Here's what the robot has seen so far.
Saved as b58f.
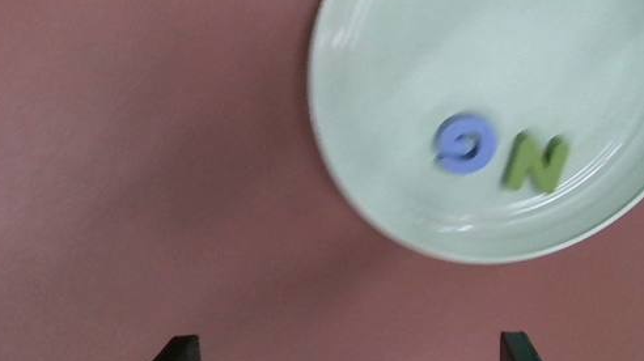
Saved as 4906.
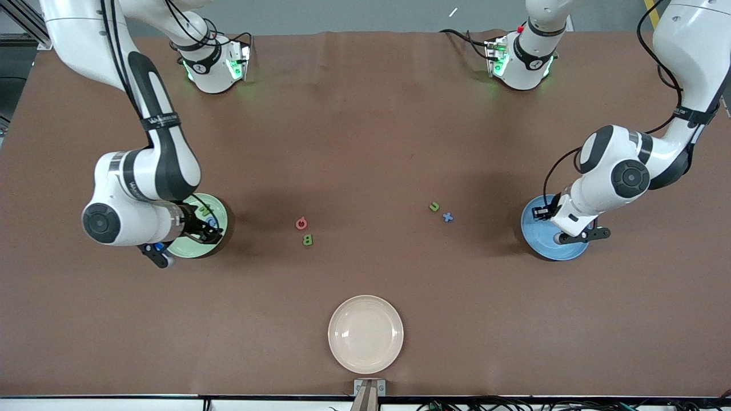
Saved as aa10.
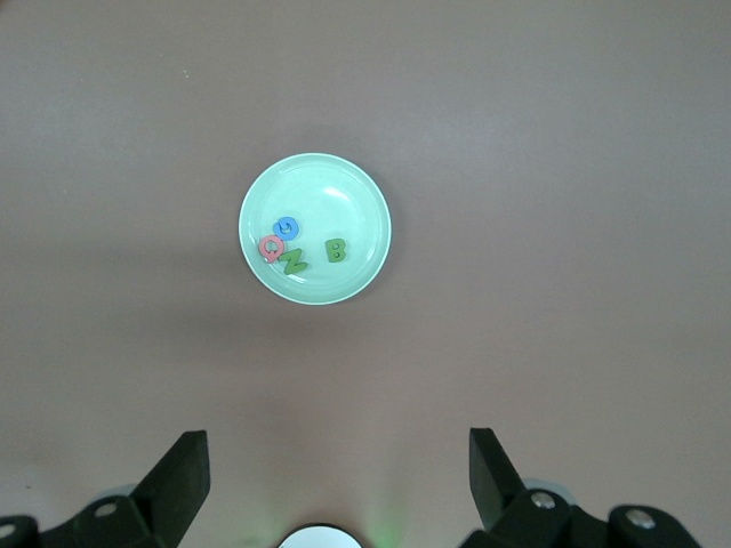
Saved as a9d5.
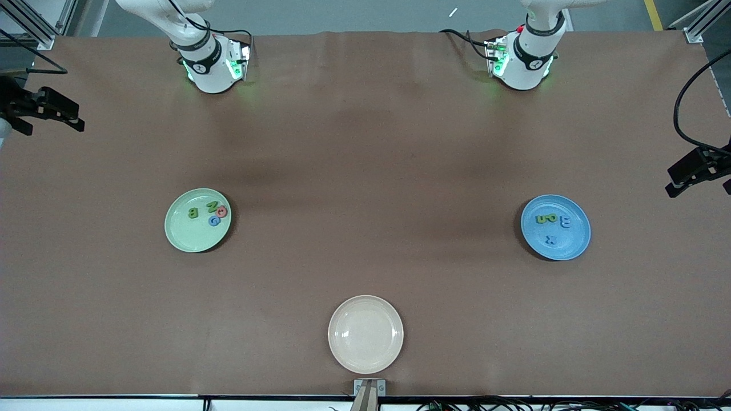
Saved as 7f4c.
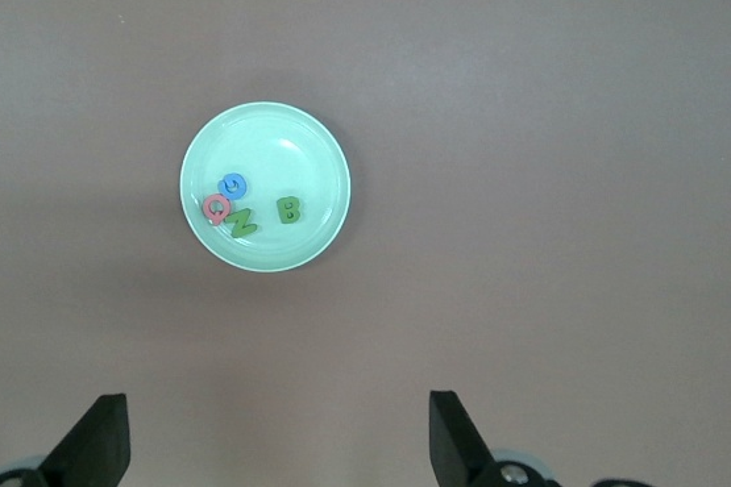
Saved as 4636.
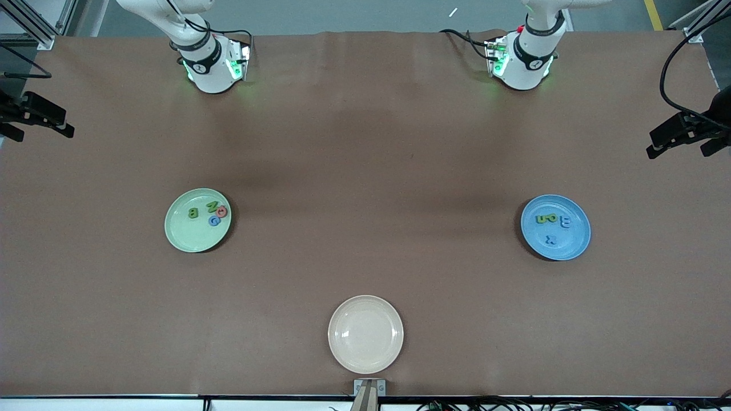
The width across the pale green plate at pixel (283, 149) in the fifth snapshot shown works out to 20 cm.
